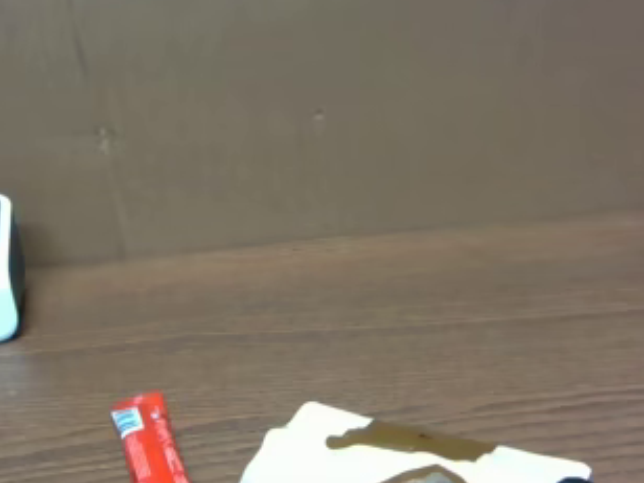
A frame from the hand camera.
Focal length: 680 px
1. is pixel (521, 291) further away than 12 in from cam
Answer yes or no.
yes
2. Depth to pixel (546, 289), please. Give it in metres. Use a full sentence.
The camera is separated from pixel (546, 289) by 0.524 m.
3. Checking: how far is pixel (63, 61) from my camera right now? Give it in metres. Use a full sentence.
Measured from the camera, pixel (63, 61) is 0.566 m away.
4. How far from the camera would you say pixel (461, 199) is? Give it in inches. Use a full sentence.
From where the picture was taken, pixel (461, 199) is about 25.0 in away.
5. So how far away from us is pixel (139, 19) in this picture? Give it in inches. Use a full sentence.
The z-distance from the camera to pixel (139, 19) is 21.9 in.
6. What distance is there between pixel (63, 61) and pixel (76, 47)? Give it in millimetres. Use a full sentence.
The estimated distance from pixel (76, 47) to pixel (63, 61) is 18 mm.
